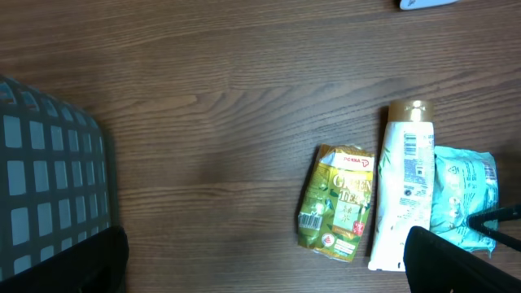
Input: Tell me the coordinates of the white tube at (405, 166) in the camera's frame of reference, where the axes are x right, y down, z forward, in m.
Output: (0.167, 0.022, 0.305)
Input: What is the position of the green packet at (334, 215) expressed in the camera frame? Axes: x right, y down, z forward. Answer in m.
Output: (0.085, 0.080, 0.310)
